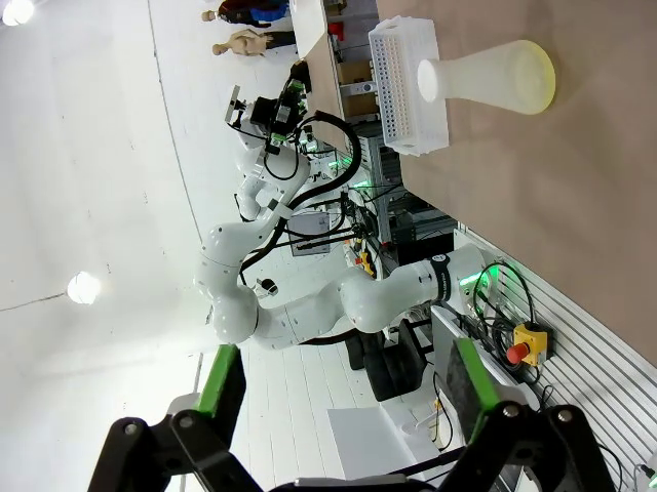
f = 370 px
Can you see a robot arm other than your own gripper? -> Yes, there is a white robot arm in view.
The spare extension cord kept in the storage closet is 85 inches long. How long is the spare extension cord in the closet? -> The spare extension cord is 85 inches long.
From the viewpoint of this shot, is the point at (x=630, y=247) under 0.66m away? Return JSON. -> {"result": true}
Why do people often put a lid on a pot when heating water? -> A lid traps heat and steam, so the water comes to a boil faster.
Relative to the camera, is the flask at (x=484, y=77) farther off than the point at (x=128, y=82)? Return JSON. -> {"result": false}
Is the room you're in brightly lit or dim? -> Brightly lit.
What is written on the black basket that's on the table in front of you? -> The basket on the table is white, not black, and no writing can be made out on it.
